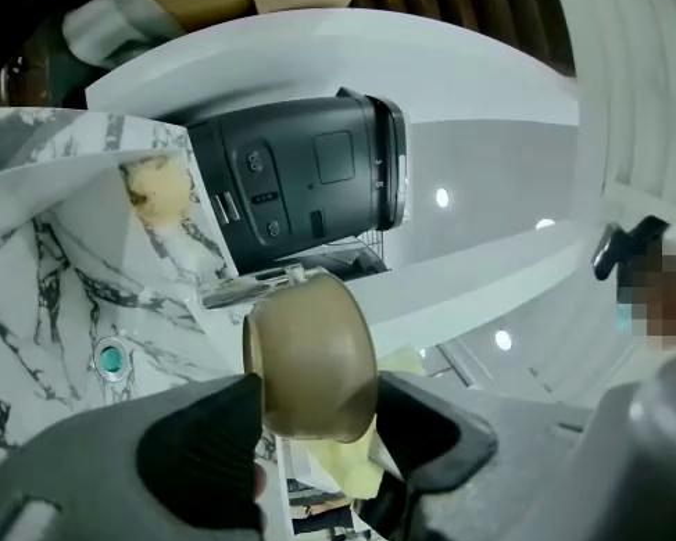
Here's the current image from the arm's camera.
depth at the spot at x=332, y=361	99 mm
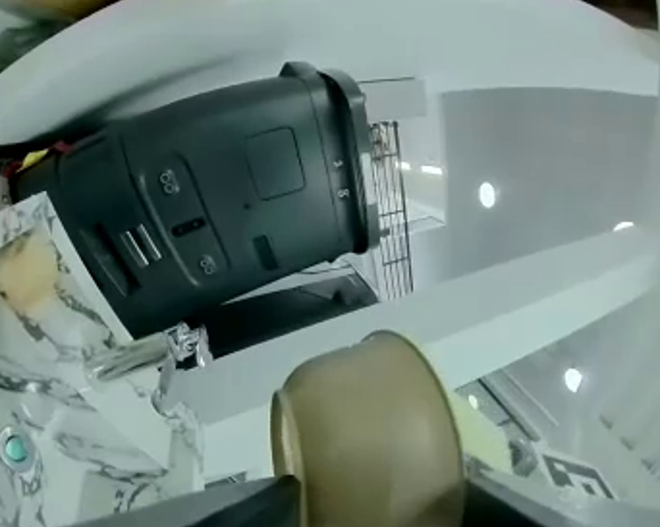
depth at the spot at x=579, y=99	2122 mm
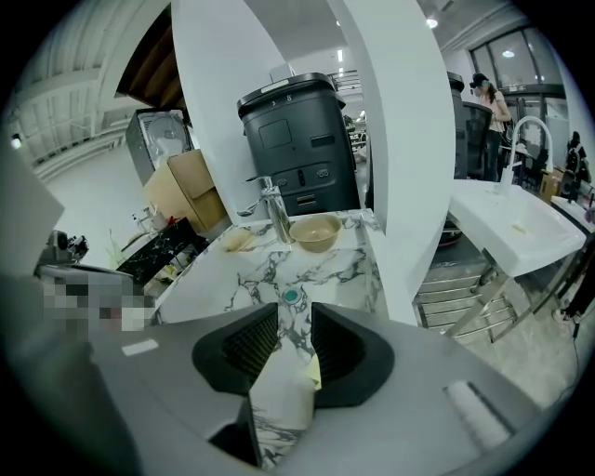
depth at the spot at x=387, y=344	48 mm
